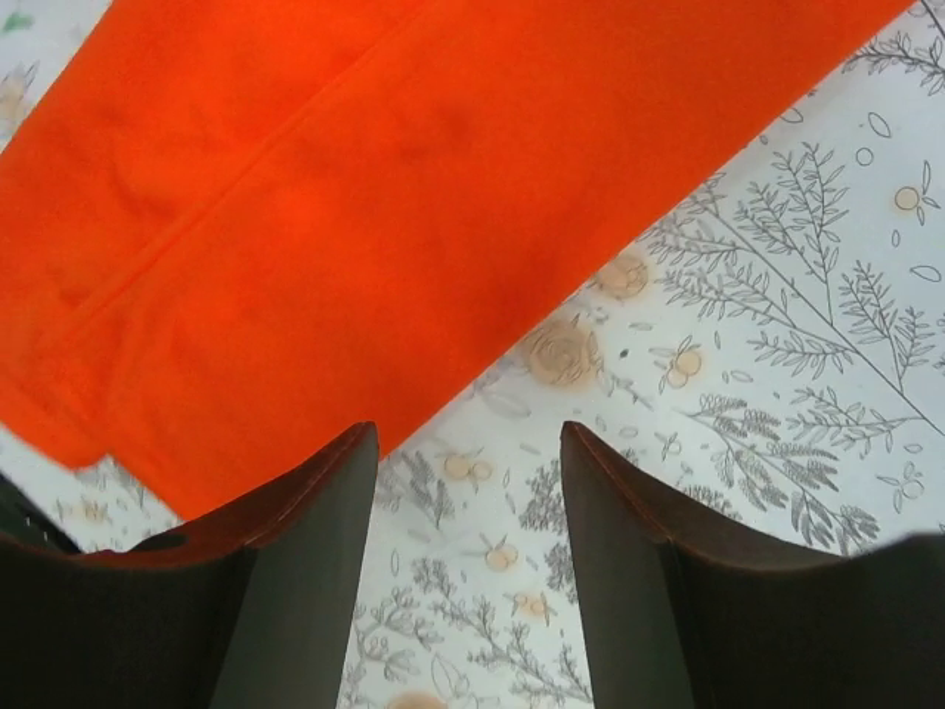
Prompt: How far must the jaws travel forward to reach the level of the orange cloth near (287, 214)? Round it. Tell me briefly.
Response: 0.11m in the pointing direction.

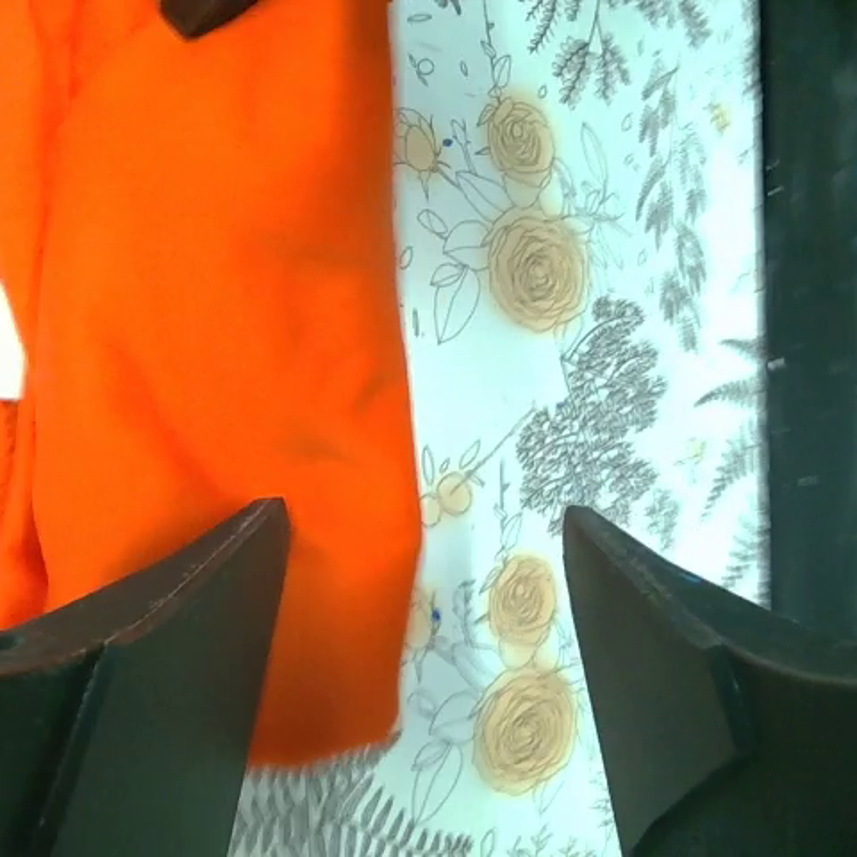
Prompt: How far must the jaws travel forward to reach the level of the orange cloth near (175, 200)? Round it. Tell me briefly.
Response: 0.04m in the pointing direction.

